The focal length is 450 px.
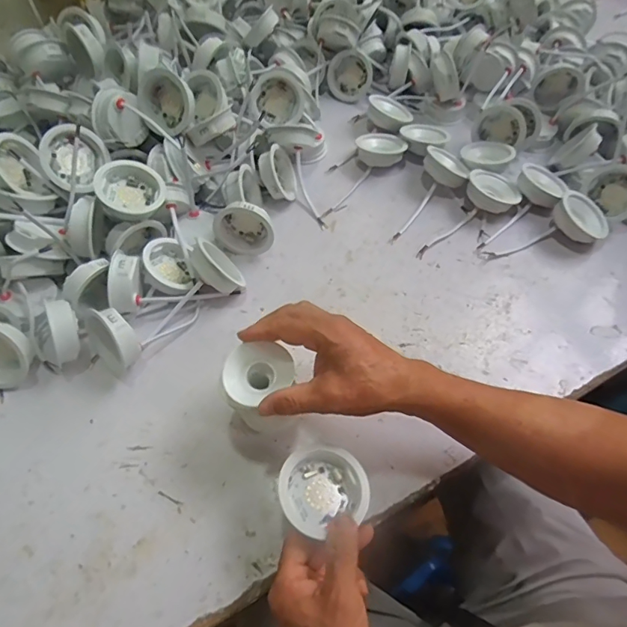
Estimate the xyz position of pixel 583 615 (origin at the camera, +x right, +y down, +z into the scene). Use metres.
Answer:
(0.243, 0.272, 0.408)

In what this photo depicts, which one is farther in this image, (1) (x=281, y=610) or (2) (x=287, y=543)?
(2) (x=287, y=543)

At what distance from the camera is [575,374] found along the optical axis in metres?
0.478

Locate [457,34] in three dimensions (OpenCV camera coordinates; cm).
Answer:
(23.4, -45.3, 73.7)

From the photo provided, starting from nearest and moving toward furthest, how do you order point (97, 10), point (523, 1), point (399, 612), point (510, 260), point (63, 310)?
point (63, 310) < point (399, 612) < point (510, 260) < point (97, 10) < point (523, 1)

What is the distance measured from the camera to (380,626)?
0.469 metres

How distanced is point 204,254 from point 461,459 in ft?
1.073

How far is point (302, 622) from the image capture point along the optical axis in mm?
300

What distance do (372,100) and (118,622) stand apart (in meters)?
0.682

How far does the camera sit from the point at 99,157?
53.2 cm

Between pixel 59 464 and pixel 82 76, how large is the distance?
1.711 feet

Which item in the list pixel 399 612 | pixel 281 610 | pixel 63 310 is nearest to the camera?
pixel 281 610

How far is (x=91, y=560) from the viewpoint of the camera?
1.267ft

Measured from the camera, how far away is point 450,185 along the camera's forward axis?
603 millimetres

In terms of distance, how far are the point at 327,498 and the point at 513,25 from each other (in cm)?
80.6

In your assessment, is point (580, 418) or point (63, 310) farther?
point (63, 310)

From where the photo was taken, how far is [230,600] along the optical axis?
14.59 inches

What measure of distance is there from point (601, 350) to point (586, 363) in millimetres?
28

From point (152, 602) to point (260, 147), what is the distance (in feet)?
1.708

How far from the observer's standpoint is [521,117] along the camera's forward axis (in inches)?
24.29

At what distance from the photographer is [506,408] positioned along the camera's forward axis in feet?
1.116

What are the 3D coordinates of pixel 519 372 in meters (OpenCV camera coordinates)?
(0.218, 0.063, 0.480)
